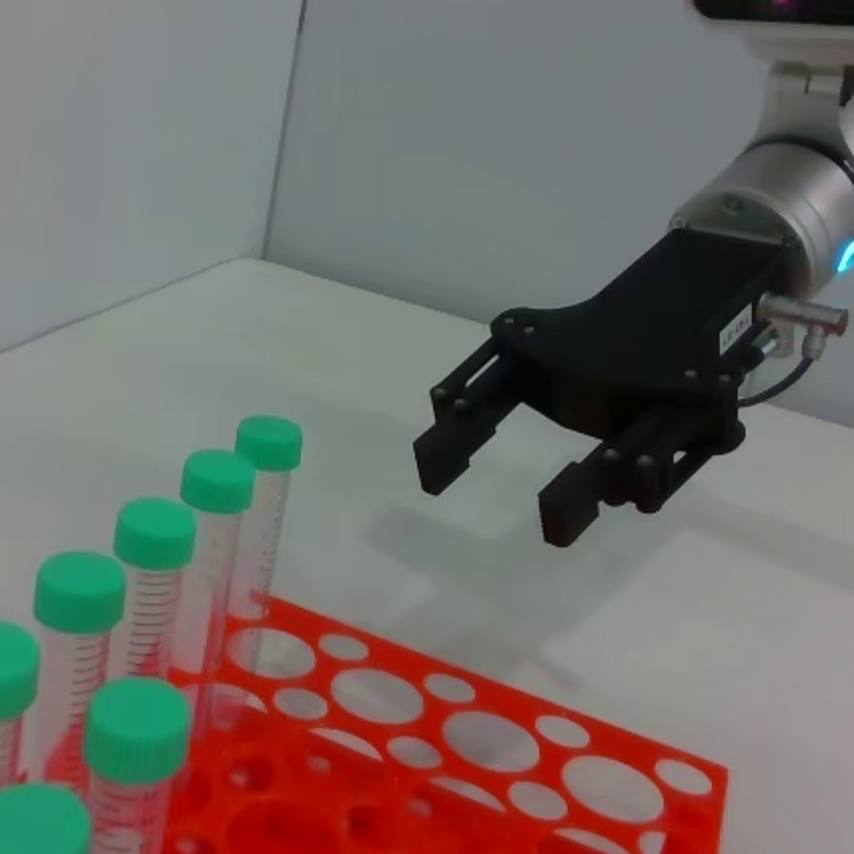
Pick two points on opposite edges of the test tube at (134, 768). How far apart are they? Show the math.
Real size ≈ 1.7 cm
Edge pixels: (91, 768), (179, 768)
Apparent size = 179 - 91 = 88 px
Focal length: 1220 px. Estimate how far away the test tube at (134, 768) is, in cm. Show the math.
Depth = focal length · real size / apparent size = 1220 · 1.7 / 88 = 23.6 cm
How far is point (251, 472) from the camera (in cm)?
34.4
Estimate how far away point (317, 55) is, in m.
0.920
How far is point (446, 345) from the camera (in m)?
0.853
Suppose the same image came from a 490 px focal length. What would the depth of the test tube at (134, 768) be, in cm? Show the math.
Depth = focal length · real size / apparent size = 490 · 1.7 / 88 = 9.5 cm
